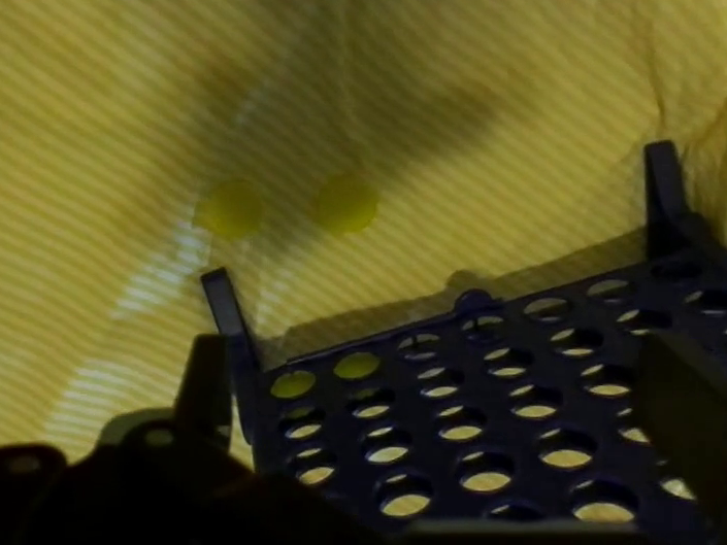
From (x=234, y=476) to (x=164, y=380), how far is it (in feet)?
1.18

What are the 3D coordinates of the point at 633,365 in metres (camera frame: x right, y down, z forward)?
(0.121, 0.042, 0.355)

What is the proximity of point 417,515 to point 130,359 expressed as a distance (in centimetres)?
20.4

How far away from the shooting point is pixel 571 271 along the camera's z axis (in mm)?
455

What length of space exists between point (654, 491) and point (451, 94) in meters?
0.21

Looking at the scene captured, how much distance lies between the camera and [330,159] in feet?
1.33

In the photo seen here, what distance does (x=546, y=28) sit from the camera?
0.39m

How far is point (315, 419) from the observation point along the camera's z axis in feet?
1.22

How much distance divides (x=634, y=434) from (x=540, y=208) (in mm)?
155

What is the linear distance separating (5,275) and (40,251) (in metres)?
0.02

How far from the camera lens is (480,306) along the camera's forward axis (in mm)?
411

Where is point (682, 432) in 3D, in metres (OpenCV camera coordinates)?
(0.059, 0.030, 0.148)

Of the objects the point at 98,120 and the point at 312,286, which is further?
the point at 312,286

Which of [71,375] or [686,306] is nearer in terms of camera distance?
[686,306]

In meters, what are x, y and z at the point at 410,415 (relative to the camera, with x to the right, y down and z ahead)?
(0.021, 0.066, 0.352)

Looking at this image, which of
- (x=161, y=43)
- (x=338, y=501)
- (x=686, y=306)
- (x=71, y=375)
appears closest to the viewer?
(x=338, y=501)

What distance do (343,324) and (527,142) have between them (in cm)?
14.5

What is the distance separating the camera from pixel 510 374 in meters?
0.38

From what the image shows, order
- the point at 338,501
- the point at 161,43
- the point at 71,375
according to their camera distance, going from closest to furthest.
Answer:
1. the point at 338,501
2. the point at 161,43
3. the point at 71,375

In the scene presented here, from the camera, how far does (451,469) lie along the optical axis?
32.1 cm

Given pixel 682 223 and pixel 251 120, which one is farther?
pixel 682 223

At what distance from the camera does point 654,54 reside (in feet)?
1.29

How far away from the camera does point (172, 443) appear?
0.11 m
